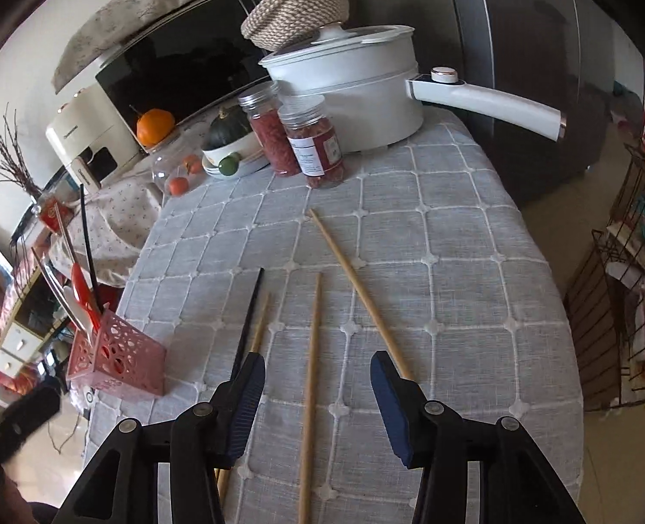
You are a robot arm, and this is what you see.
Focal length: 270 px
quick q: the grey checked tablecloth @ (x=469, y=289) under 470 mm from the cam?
yep
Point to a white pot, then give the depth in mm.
(x=360, y=94), 287 mm
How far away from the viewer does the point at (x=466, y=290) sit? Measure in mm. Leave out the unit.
210
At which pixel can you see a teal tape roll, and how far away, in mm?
not in the image
